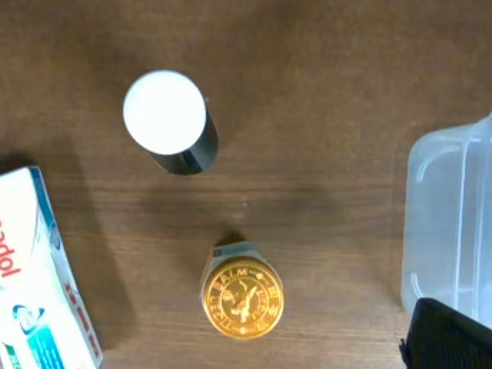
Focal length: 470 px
Input: I need to center on the gold-lidded jar @ (x=240, y=282). Shift left or right?
Output: right
Input: From the wrist camera's point of view, how high or low is the white cap @ (x=165, y=102) relative to the gripper's aim? Report lengths in cm. Digits only. Use signs: + is down.
Output: -1.8
Input: How far sideways must you move the gripper to be aligned with the white Panadol box @ (x=50, y=353)? Report lengths in cm. Digits only. Positive means right.
Output: -7.3
Input: Going 8 cm along the direction the fingers point: short of the white Panadol box @ (x=50, y=353) still?
Output: yes
Input: After going 16 cm forward, am I still short of the gold-lidded jar @ (x=240, y=282)?
Output: no
Input: how far ahead along the gripper direction is the white cap @ (x=165, y=102)
Report lengths in cm. Digits only.
Output: 9.0
